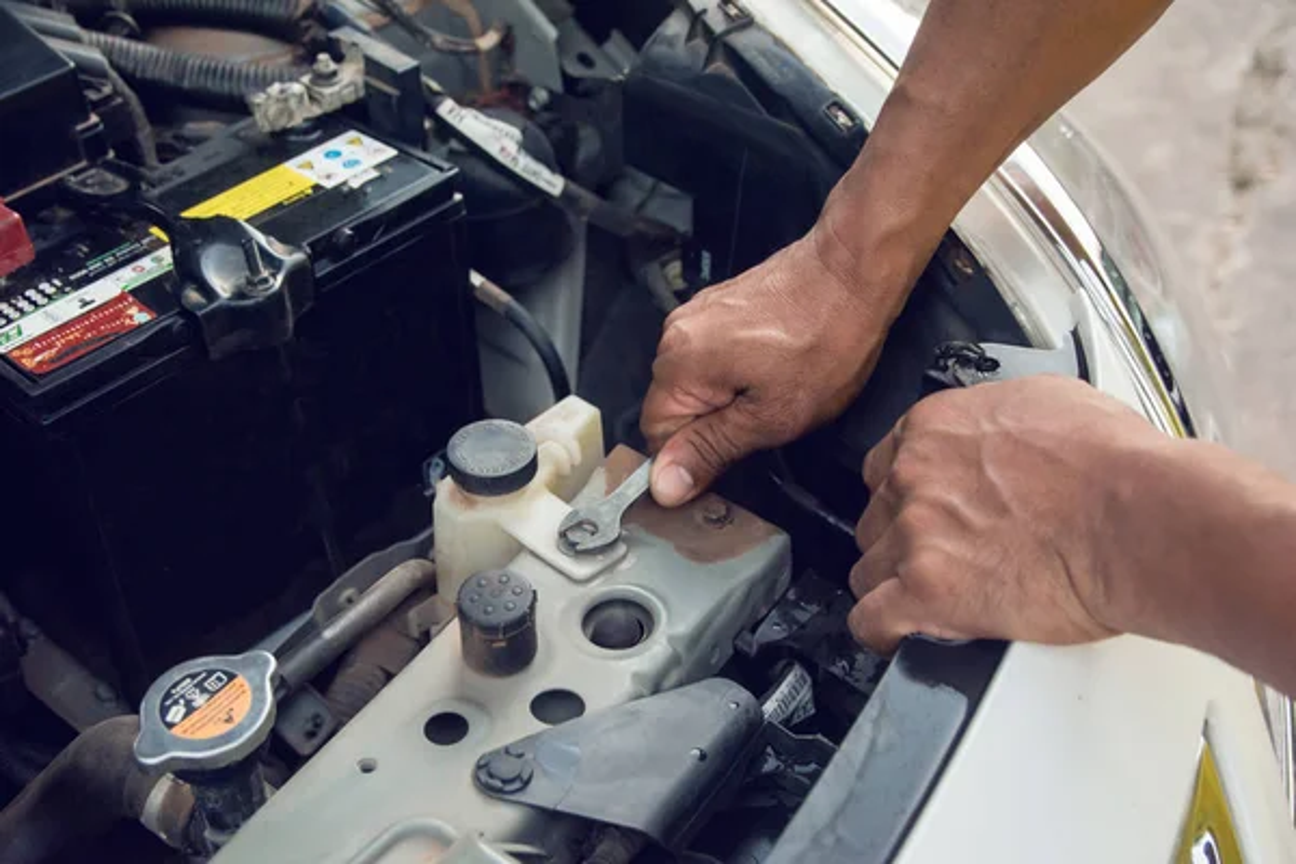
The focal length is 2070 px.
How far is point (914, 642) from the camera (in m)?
0.84
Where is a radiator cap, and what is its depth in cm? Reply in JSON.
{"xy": [208, 713], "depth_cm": 80.0}
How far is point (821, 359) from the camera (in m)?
1.00
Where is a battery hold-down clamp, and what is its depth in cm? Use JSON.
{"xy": [240, 284], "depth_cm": 92.5}
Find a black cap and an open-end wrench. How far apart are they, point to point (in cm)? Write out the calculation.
Black cap: at (497, 623), depth ≈ 84.3 cm
Open-end wrench: at (603, 517), depth ≈ 92.7 cm
Offset across the image ≈ 5.7 cm
Depth offset = 92.7 - 84.3 = 8.4 cm
Distance = √(offset across the image² + depth offset²) = √(5.7² + 8.4²) = 10.2 cm
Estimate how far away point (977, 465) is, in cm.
88.1
